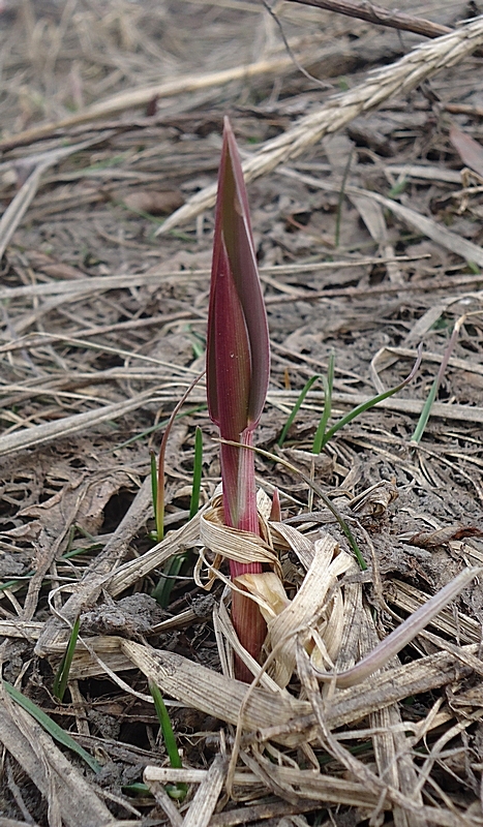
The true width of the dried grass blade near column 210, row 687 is 9 mm.
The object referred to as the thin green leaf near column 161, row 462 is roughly 47 mm long.
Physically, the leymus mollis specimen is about 120 mm in length.
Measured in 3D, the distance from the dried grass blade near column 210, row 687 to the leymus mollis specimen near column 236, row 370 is 73 mm.
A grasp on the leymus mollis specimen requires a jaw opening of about 13 mm.
